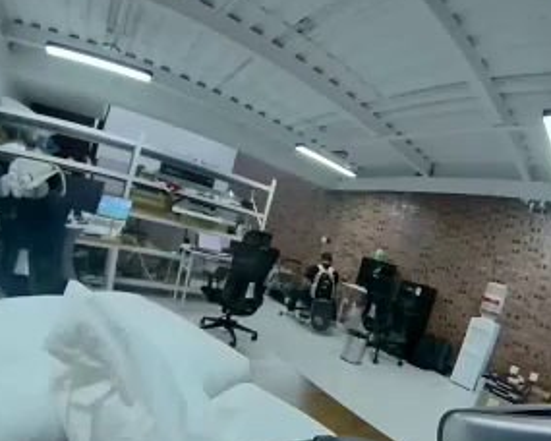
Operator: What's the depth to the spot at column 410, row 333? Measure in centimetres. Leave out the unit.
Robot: 328.3
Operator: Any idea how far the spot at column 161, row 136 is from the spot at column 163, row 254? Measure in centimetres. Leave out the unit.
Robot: 301.4
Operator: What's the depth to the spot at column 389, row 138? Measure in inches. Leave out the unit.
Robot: 135.6
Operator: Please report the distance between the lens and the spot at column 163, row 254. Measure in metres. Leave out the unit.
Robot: 3.597
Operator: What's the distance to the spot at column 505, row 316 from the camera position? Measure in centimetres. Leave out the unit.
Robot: 266.2
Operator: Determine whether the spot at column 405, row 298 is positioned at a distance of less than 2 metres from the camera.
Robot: No.
